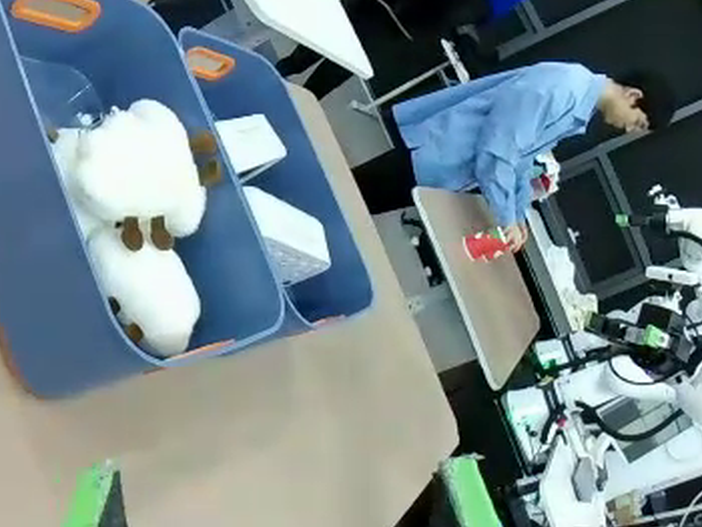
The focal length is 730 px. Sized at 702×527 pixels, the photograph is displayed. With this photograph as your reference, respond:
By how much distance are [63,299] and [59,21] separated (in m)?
0.24

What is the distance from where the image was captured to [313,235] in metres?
0.66

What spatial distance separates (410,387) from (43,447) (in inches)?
25.32

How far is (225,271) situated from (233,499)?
0.18 metres

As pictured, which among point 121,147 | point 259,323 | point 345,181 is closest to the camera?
point 121,147

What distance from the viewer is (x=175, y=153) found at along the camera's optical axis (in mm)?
487

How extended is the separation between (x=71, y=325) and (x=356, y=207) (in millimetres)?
736

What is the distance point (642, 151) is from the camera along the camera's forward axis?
416.1cm

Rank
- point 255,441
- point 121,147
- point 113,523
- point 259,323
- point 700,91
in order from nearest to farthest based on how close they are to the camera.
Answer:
point 113,523
point 121,147
point 259,323
point 255,441
point 700,91

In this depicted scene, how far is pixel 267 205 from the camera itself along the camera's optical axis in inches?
23.86

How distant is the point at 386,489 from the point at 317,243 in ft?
0.99

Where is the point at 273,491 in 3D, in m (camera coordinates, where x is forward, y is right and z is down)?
(0.587, -0.063, 0.192)

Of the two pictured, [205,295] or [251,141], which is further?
[251,141]

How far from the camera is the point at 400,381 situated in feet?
3.10

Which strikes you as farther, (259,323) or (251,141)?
(251,141)

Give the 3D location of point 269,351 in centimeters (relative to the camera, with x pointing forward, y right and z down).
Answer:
(67.8, -7.6, 8.3)

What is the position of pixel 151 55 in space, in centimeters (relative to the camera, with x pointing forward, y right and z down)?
(55.6, -15.8, -17.0)

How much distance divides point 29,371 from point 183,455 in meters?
0.15

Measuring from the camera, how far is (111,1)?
50.5 centimetres

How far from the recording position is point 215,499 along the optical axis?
516 mm

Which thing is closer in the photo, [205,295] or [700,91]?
[205,295]

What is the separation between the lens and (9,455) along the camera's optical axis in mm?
367

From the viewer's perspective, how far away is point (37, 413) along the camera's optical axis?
399 millimetres
